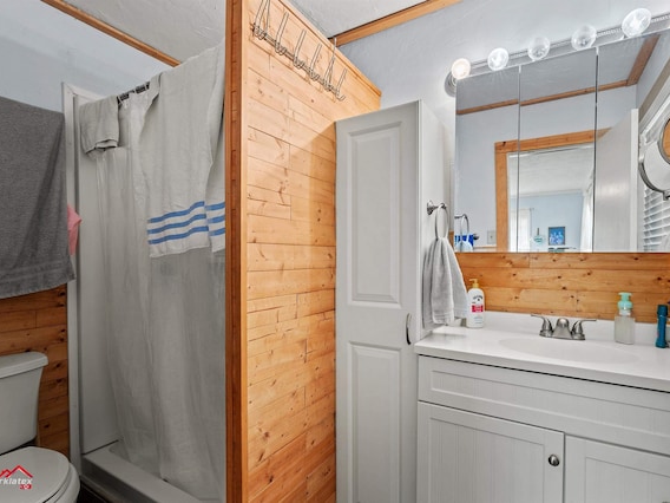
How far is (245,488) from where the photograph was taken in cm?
111

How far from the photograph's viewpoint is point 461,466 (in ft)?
4.06

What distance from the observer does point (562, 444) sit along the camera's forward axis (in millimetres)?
1067

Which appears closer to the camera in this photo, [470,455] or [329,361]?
[470,455]

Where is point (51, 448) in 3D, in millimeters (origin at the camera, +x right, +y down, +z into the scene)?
(-1407, 979, 1778)

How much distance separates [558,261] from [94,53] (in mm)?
2550

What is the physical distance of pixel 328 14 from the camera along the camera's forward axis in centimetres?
184

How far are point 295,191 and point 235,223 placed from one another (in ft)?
1.03

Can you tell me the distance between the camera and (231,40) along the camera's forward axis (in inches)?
44.4

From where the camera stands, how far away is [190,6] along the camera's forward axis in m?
1.71

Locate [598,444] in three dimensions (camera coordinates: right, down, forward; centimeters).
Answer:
(81, 59, 102)

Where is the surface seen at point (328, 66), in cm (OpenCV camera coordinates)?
(-3, -82, 153)

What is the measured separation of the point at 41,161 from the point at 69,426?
1.33 meters

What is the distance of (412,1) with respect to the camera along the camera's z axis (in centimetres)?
175

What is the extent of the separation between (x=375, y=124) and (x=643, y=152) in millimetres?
1087

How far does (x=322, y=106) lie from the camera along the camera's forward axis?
4.92 feet

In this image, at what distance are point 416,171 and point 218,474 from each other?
145 cm

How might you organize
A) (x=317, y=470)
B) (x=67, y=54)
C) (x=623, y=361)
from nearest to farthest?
(x=623, y=361) < (x=317, y=470) < (x=67, y=54)

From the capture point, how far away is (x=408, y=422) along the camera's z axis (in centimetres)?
136

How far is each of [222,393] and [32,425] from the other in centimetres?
92

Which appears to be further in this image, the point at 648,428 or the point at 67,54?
the point at 67,54

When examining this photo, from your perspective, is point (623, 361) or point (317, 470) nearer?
point (623, 361)

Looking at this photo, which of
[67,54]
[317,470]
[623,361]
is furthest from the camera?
[67,54]
